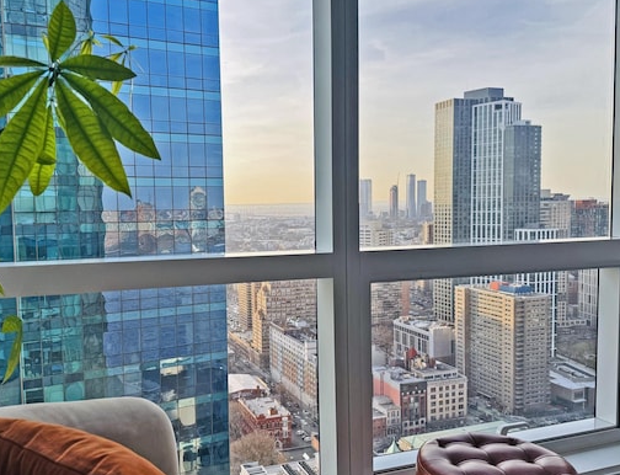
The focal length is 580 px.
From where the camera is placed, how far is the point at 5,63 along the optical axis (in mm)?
943

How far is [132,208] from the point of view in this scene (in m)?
1.84

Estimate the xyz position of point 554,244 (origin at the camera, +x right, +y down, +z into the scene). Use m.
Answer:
(0.98, 0.03, 2.39)

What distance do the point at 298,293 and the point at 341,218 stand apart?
313 mm

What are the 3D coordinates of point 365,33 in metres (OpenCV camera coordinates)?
(0.20, -0.73, 2.13)

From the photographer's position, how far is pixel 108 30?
5.94 feet

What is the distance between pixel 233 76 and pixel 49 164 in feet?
3.45

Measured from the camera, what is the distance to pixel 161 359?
190 cm

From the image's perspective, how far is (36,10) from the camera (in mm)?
1722

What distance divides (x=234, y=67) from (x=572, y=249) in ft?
5.05

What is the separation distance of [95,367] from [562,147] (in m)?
2.03

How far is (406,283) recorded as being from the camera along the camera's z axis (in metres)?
2.21

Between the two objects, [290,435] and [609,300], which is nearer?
[290,435]

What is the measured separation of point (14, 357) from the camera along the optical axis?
1.28m

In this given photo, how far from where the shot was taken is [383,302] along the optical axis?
2176mm

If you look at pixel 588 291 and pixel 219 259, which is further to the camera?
pixel 588 291

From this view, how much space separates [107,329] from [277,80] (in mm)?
1012

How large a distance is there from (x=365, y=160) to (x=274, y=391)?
2.92ft

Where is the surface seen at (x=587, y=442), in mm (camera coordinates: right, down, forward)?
(1174, 868, 2495)

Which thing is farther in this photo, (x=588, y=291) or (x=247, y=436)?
(x=588, y=291)

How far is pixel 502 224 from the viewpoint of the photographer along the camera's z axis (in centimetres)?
237
